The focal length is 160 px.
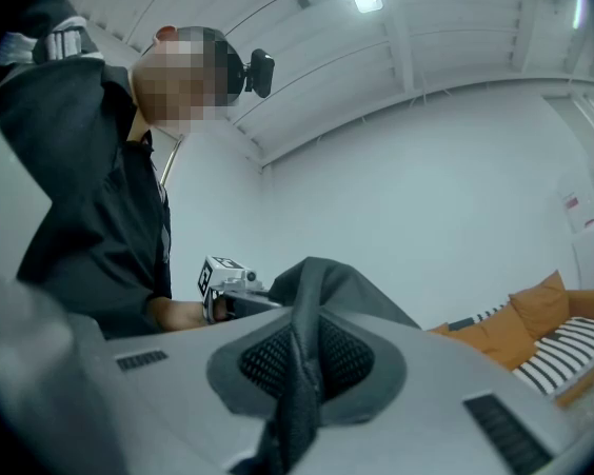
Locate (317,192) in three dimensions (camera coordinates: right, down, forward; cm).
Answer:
(19.6, -43.5, 148.3)

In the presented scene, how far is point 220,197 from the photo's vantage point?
1.31 metres

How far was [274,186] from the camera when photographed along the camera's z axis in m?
1.81

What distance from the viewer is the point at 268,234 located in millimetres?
1688

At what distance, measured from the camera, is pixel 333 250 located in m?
1.28

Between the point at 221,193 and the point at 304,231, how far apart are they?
2.716ft

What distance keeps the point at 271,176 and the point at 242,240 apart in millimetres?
894

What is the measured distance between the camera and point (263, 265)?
1.60 meters

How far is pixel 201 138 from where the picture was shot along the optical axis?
1.20 m

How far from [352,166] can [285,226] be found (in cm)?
86.2

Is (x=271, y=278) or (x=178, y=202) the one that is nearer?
(x=178, y=202)

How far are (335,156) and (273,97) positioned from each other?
84.9cm

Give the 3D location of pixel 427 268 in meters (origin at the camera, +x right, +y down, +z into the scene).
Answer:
(0.872, 0.218, 0.882)

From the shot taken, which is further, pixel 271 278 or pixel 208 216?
pixel 271 278

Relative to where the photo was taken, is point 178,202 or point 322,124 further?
point 322,124

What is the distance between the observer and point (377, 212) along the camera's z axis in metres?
1.15

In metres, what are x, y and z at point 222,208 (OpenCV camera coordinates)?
(-0.646, -0.250, 1.311)

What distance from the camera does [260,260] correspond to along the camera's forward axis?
1567 mm

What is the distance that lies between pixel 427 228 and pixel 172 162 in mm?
2008

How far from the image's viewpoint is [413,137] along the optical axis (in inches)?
41.81

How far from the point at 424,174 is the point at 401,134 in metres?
0.48
